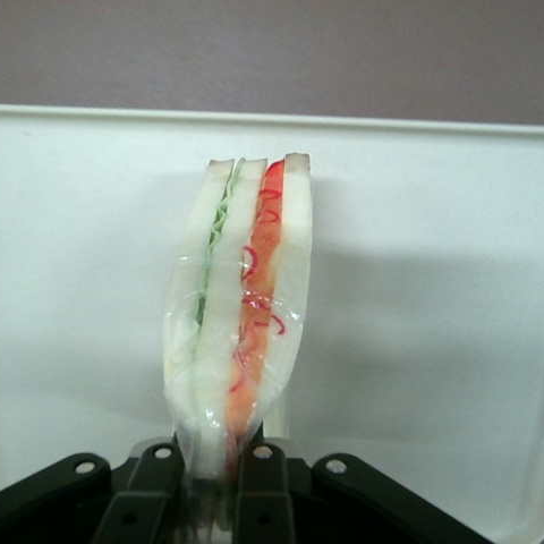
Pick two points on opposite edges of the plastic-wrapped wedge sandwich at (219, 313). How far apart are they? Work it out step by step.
Real size: about 4.5 cm
Edge pixels: (166, 308), (301, 321)
Size in pixels = sqrt((301 - 166)^2 + (321 - 308)^2) = 136 px
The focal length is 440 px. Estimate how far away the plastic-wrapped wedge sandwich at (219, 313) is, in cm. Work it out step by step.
Distance from the camera = focal length * real size / size in pixels = 440 * 4.5 / 136 = 14.6 cm
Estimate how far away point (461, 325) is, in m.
0.26
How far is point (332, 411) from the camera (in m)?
0.27
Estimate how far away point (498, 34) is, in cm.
22.2
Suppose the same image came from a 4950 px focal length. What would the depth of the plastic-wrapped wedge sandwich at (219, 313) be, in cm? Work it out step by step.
Distance from the camera = focal length * real size / size in pixels = 4950 * 4.5 / 136 = 163.8 cm
